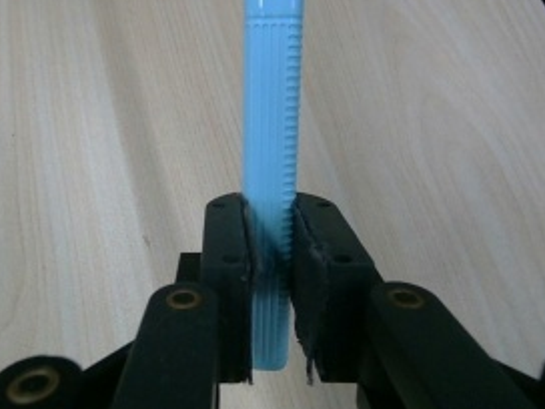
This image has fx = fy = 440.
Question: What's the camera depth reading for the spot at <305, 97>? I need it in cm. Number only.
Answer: 18.5

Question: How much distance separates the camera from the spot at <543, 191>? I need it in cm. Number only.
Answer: 17.4

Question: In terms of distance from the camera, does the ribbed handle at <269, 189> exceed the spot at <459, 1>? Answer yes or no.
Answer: No.

